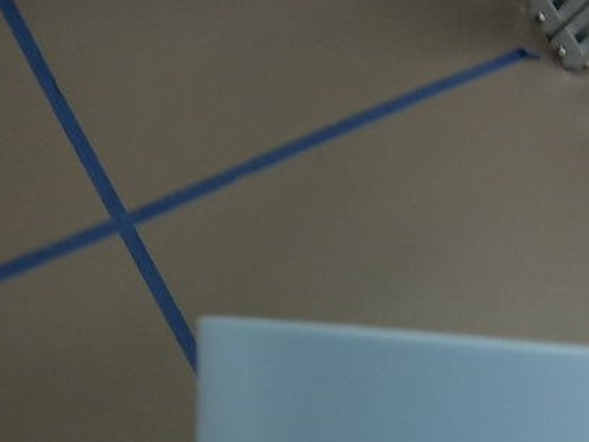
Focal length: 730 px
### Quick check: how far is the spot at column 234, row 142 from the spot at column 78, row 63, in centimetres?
Somewhere around 10.8 cm.

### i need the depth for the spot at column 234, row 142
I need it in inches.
Its depth is about 19.1 in.

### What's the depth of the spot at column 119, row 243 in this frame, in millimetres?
I'd say 438 mm.

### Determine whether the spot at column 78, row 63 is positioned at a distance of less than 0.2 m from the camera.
No.

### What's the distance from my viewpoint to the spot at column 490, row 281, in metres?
Somewhere near 0.504 m.

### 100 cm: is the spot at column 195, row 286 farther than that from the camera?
No.

